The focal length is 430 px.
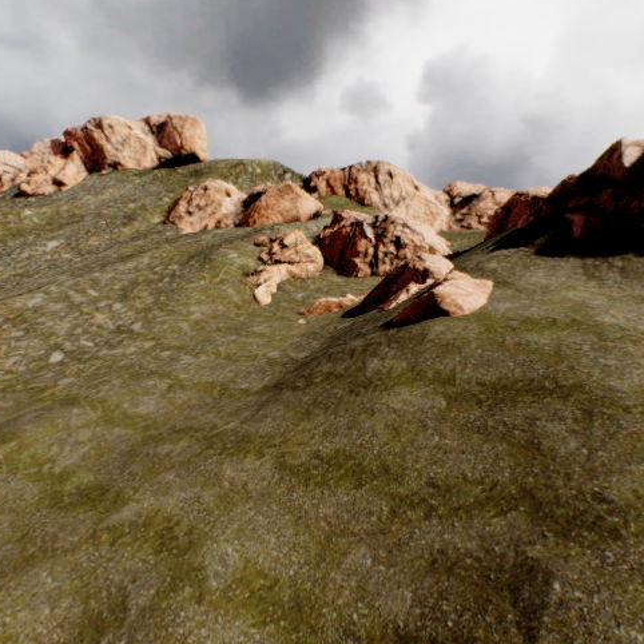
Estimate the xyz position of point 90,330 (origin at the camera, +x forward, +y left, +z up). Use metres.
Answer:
(27.20, 14.69, -0.57)

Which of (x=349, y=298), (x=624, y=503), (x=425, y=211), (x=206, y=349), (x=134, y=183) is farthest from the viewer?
(x=134, y=183)

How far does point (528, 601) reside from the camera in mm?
5988

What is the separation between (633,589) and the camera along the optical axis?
5607 mm

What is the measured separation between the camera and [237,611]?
7.37 meters

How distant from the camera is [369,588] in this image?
7.26 meters

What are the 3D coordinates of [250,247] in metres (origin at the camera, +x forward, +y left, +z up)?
(38.65, 6.40, 6.63)

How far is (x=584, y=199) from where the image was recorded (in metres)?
19.7

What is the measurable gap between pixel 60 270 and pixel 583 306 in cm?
4418

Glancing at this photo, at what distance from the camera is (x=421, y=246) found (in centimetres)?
3651

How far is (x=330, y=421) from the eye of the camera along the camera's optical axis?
1174 centimetres

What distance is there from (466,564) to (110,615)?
21.4 feet

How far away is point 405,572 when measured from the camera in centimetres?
734

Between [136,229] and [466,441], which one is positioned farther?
[136,229]

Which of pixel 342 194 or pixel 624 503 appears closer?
pixel 624 503

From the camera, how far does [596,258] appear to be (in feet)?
54.6

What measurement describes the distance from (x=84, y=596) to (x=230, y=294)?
939 inches

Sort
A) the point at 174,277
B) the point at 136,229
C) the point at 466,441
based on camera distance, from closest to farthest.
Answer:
the point at 466,441, the point at 174,277, the point at 136,229

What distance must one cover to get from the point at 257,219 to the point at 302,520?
42.0m

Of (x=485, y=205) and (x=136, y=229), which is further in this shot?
(x=485, y=205)

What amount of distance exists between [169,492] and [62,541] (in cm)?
246

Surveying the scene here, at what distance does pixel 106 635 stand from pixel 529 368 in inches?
431

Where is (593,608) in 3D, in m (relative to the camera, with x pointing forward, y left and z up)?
(5.58, -3.64, -3.83)
